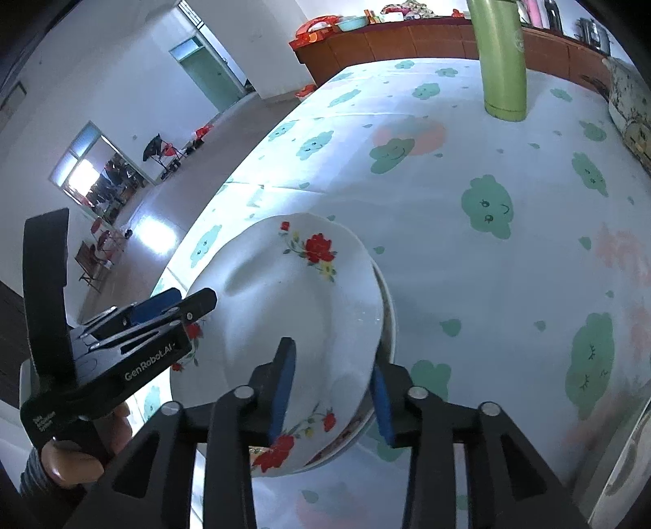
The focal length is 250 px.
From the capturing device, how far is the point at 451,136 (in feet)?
0.717

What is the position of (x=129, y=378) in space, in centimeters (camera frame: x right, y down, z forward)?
(-9.8, 4.8, 8.7)

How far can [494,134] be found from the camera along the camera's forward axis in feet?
0.645

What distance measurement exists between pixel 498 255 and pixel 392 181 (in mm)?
121

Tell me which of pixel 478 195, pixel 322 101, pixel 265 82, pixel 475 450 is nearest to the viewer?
pixel 475 450

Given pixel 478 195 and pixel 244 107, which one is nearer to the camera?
pixel 478 195

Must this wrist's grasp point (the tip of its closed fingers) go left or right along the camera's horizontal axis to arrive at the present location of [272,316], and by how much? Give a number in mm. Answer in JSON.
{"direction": "left", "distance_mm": 41}

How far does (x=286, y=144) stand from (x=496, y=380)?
39.6cm

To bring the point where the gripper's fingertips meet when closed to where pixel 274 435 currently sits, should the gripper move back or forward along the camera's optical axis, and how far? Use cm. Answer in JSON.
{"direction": "back", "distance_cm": 6.4}

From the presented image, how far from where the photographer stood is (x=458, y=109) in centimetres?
23.7

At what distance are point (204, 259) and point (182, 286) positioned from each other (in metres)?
0.047

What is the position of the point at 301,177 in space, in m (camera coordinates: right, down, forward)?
(-0.032, -0.125, 0.283)

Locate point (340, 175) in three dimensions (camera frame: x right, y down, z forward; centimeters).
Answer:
(1.3, -11.3, 25.4)

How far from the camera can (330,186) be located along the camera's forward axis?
0.252 metres

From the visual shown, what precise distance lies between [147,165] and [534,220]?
576.3 centimetres

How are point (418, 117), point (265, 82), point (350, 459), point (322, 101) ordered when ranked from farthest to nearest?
point (265, 82) → point (322, 101) → point (418, 117) → point (350, 459)

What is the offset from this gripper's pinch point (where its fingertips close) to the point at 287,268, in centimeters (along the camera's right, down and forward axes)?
(-3.0, -4.5, 4.6)

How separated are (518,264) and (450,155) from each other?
5.25 inches

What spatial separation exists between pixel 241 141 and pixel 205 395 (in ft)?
11.040

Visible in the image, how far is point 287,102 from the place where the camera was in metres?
2.861

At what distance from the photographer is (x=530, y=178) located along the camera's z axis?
159mm

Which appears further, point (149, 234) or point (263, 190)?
point (149, 234)

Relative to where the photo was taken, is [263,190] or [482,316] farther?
[263,190]

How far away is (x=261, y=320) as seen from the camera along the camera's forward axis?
178mm

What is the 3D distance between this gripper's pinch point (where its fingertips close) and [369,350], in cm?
2.8

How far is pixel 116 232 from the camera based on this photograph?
3.567m

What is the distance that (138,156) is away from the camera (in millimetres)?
3454
